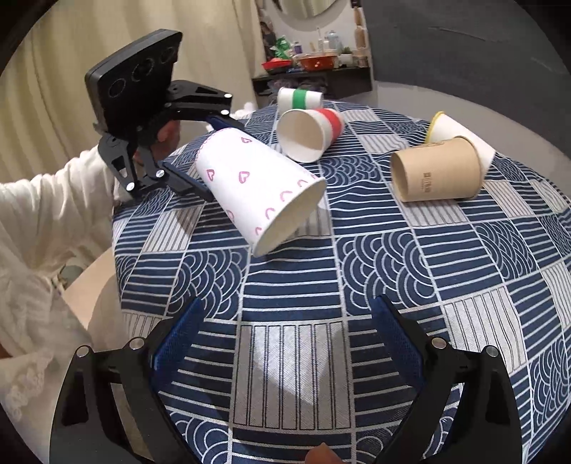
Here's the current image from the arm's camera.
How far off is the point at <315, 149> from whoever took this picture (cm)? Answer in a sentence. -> Relative to the camera, the point at <315, 149> sits at a depth of 28.3 cm.
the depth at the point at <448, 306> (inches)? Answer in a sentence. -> Relative to the camera, the point at <448, 306> sits at a depth of 4.7 in.
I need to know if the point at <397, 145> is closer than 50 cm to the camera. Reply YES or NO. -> YES
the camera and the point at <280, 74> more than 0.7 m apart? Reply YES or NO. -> YES
